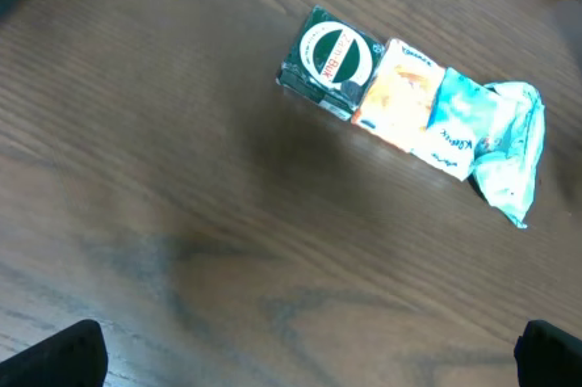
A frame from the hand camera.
Is the green pack too wide to be grasped by fingers that can open only to 11 centimetres?
(A) No (B) Yes
Answer: A
Horizontally in the image, is the green pack on the left or the right of the teal tissue packet?
(A) left (B) right
Answer: A
Assuming the green pack stays put, should the teal tissue packet be carried down or up in the picture to reach it?
(A) down (B) up
Answer: B
